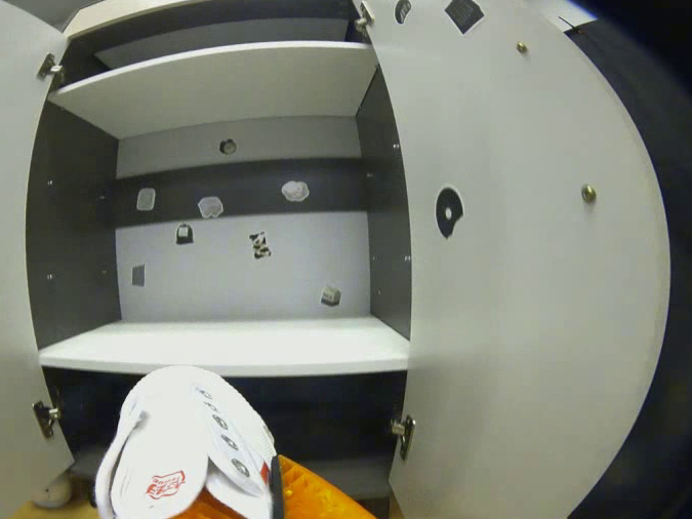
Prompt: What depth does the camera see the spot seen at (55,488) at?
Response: 21.3 cm

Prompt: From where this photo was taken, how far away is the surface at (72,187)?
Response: 39.5 cm

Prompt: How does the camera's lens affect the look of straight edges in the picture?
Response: They look curved, like a fisheye view

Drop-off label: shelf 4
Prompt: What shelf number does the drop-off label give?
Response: Shelf 4

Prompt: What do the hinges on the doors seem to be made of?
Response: They seem to be made of metal.

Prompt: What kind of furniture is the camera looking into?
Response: It is looking into an open cabinet with shelves and two doors.

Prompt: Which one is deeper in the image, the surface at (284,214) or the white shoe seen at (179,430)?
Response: the surface at (284,214)

